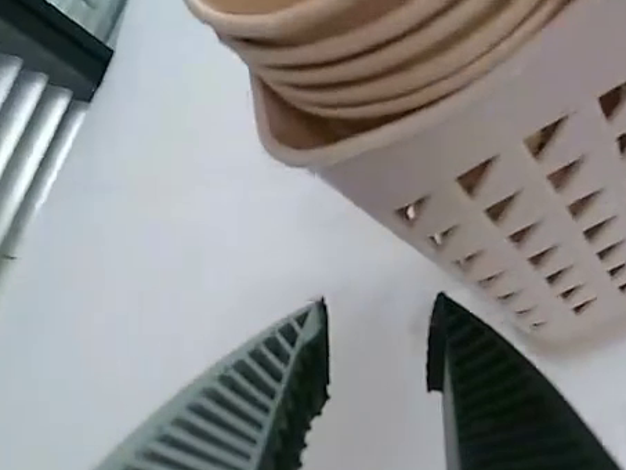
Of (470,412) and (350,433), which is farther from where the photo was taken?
(350,433)

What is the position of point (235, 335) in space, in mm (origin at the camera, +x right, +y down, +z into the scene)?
(-38, 50, 321)

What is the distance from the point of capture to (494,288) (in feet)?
0.589

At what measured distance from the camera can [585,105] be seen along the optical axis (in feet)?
0.386

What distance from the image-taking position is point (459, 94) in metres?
0.111

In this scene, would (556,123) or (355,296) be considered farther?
(355,296)

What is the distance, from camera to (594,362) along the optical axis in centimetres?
22.1

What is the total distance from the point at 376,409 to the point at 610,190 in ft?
0.479

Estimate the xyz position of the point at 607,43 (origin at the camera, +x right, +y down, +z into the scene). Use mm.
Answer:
(50, -33, 104)

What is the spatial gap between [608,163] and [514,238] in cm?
3.2

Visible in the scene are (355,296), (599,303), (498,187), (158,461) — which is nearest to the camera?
(158,461)

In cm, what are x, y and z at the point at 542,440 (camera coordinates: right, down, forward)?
(3.4, 3.0, 9.3)

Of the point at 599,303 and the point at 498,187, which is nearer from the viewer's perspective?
the point at 498,187

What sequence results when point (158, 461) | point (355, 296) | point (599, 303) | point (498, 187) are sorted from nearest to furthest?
point (158, 461)
point (498, 187)
point (599, 303)
point (355, 296)

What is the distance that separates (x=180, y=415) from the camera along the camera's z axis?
102 mm

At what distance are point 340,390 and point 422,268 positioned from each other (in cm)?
6.2

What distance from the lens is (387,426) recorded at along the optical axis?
10.02 inches

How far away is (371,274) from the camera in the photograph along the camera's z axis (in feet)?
0.931

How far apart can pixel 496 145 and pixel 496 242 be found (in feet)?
0.135

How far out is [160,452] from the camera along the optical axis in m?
0.095

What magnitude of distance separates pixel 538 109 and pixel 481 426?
0.058 meters

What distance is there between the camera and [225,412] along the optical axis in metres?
0.103
